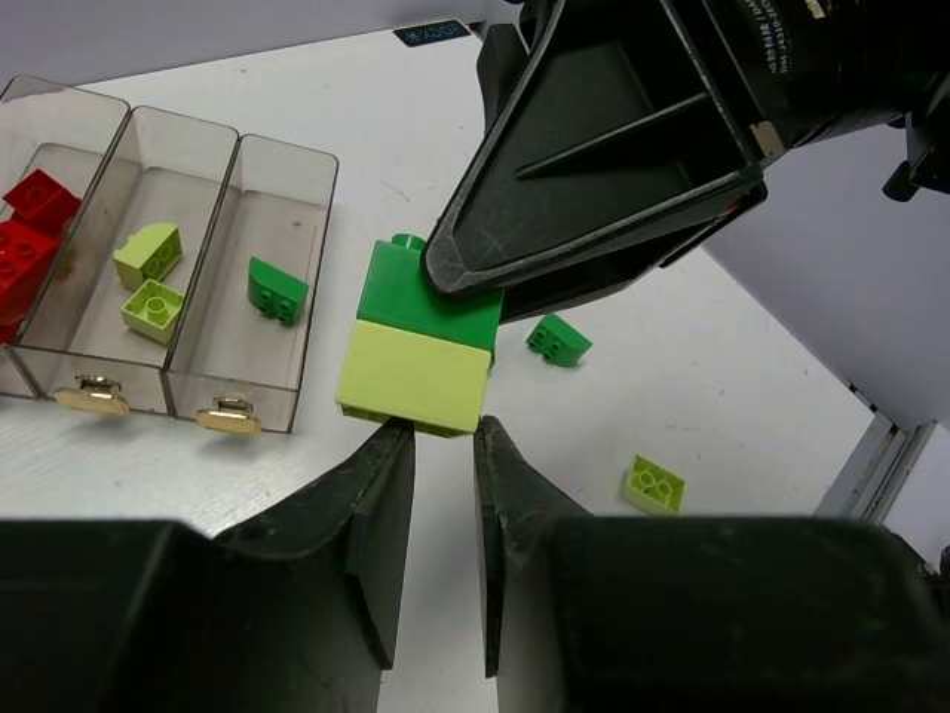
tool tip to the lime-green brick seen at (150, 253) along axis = 9.3 in
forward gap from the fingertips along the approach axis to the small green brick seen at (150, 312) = 7.7 in
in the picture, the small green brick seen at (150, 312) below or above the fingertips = above
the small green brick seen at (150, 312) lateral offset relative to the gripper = left: 8.3 in
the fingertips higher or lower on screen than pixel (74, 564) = higher
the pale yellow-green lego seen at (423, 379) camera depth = 5.0 in
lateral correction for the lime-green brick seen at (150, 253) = left
